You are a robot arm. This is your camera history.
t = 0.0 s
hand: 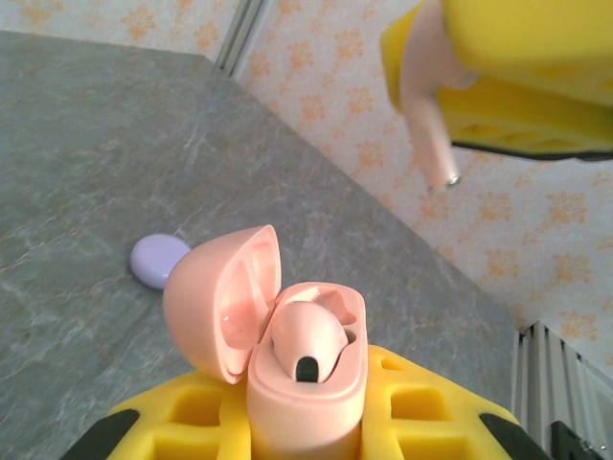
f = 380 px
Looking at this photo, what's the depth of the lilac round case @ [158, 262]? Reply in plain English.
The lilac round case @ [158, 262] sits about 11.2 inches away.
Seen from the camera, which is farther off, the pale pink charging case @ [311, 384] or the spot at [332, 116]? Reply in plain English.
The spot at [332, 116] sits farther back.
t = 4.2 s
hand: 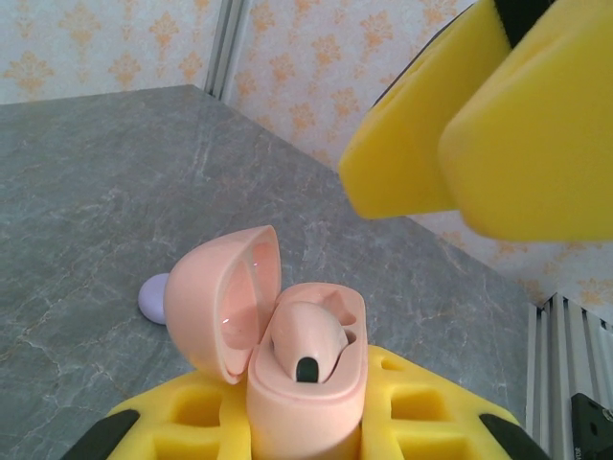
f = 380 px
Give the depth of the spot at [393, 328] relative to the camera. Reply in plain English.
Around 16.2 inches.
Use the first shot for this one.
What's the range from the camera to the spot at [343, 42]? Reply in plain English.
It's about 25.1 inches away.
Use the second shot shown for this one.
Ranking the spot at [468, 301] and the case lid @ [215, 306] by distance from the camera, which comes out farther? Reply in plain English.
The spot at [468, 301], I'd say.
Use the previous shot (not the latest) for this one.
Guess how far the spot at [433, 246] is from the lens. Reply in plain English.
Its depth is about 25.9 inches.
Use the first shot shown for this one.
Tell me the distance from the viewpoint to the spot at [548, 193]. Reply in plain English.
It's roughly 21.6 inches from the lens.
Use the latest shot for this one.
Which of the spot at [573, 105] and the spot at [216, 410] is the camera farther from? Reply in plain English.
The spot at [216, 410] is deeper.
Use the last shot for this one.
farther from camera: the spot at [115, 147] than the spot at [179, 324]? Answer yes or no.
Yes.
